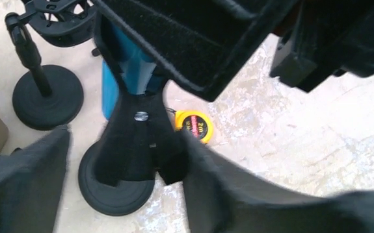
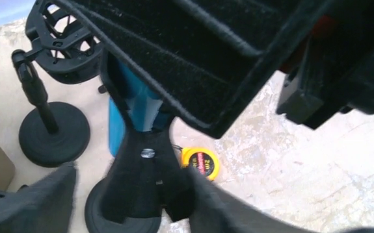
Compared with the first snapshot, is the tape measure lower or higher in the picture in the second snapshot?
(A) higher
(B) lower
B
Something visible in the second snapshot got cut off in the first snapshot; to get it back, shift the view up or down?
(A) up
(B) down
A
